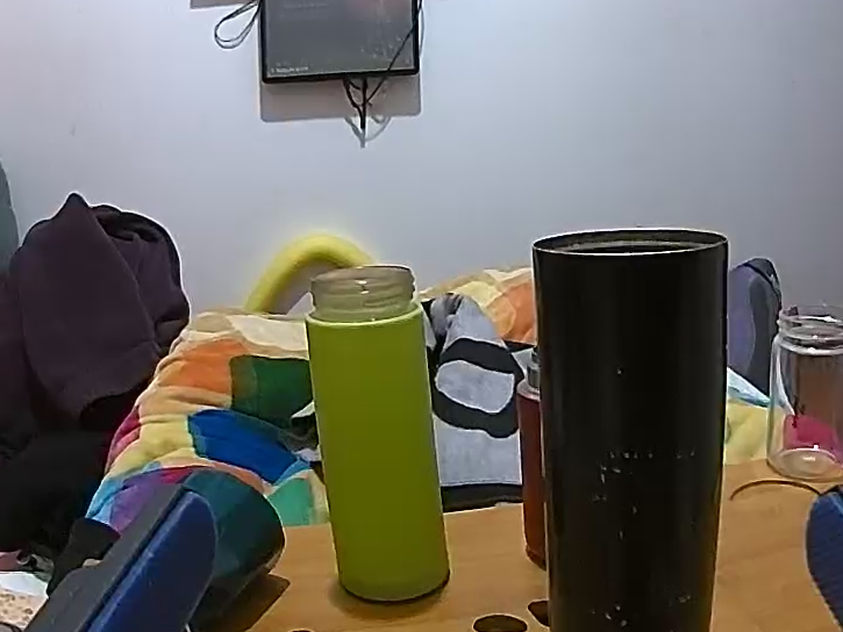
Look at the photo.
(1) Can you estimate how wide the green bottle actually is, in cm?
Solution: About 6.0 centimeters
(2) Depth check: which is nearer the camera, the green bottle or the tall black cup at <631, 304>?
Solution: The tall black cup
